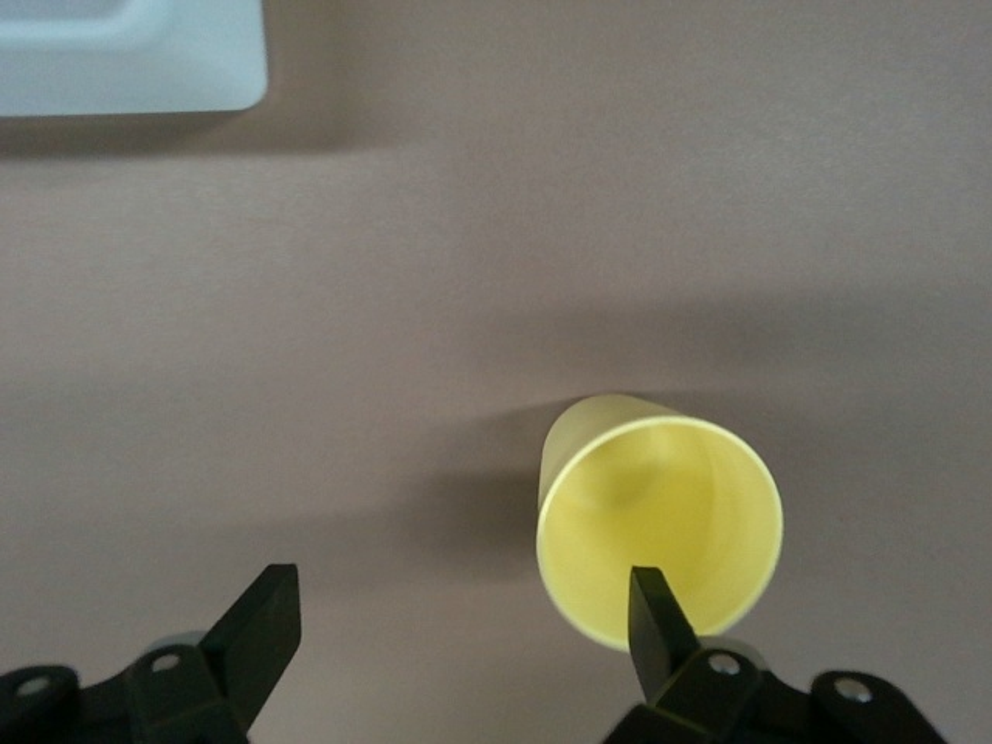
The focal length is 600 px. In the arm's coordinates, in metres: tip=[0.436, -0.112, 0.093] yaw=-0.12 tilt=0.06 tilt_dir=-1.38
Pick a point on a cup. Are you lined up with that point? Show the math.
Cup: pixel (659, 513)
Spot straight below the gripper: (473, 485)
Error right in the picture: about 0.077 m
Error up in the picture: about -0.008 m
Picture right, in the arm's axes = (cos(yaw), sin(yaw)) = (cos(-0.12), sin(-0.12)) = (0.993, -0.120)
Picture up, in the arm's axes = (-sin(yaw), cos(yaw)) = (0.120, 0.993)
Move = error right * picture right + error up * picture up = 0.077 * (0.993, -0.120) + (-0.008) * (0.120, 0.993) = (0.076, -0.017) m
Goal = tip + move = (0.436, -0.112) + (0.076, -0.017) = (0.512, -0.129) m
Distance to move = sqrt(0.076^2 + (-0.017)^2) = 0.078 m
Lined up (within 0.02 m)? 0.078 >= 0.02, so no
